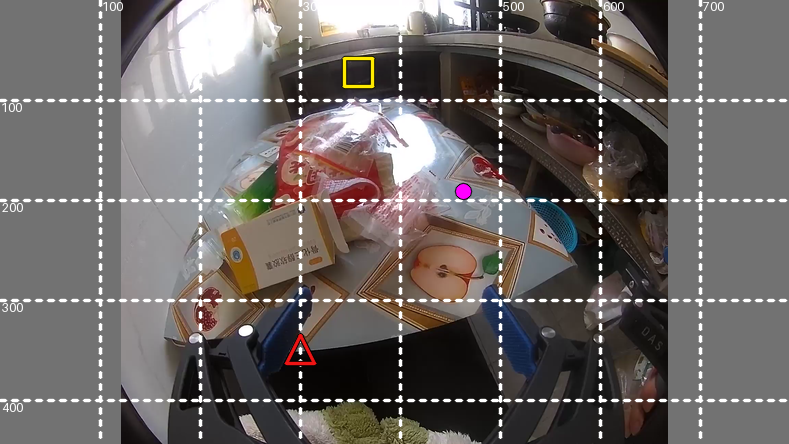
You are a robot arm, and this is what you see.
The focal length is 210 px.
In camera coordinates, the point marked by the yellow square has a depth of 119 centimetres.
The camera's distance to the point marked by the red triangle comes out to 16 centimetres.
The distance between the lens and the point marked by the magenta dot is 28 centimetres.
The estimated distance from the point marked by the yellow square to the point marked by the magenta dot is 145 centimetres.
